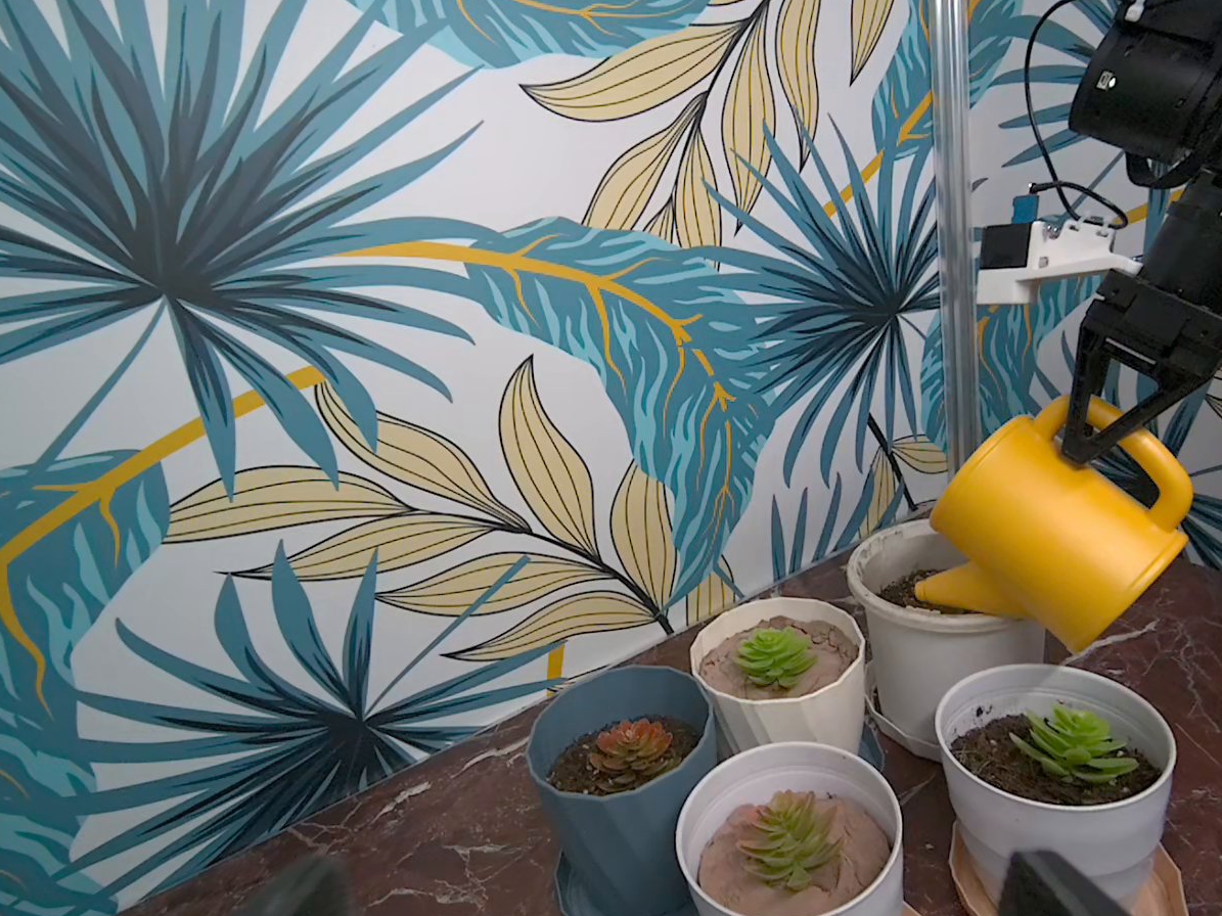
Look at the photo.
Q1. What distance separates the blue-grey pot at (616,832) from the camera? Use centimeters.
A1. 44.0cm from the camera.

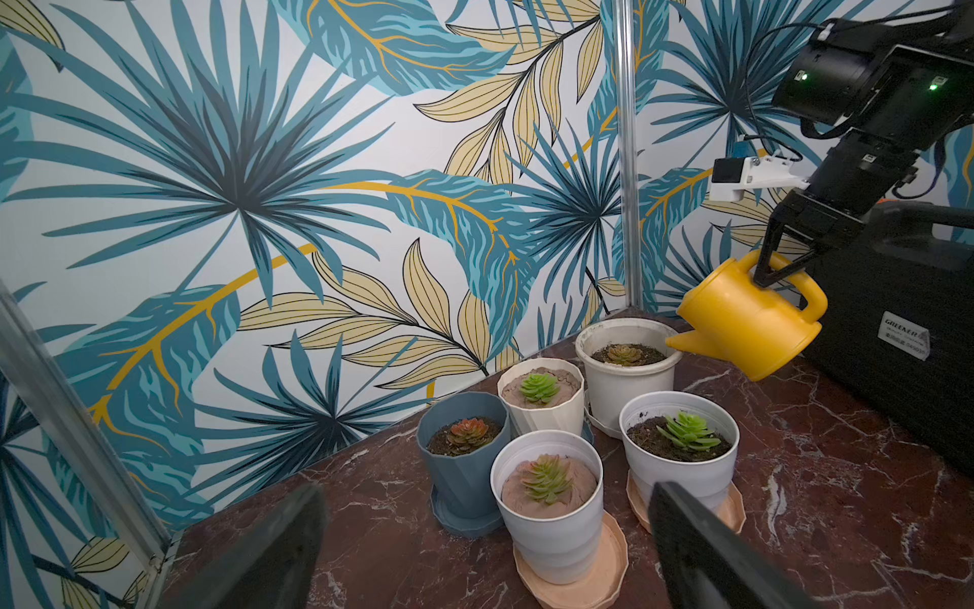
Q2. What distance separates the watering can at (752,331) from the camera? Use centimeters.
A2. 40.1cm from the camera.

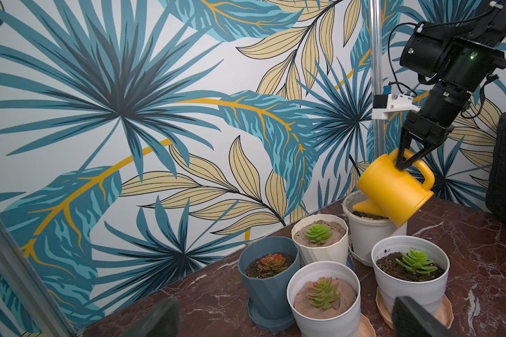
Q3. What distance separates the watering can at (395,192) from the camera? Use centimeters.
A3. 44.1cm from the camera.

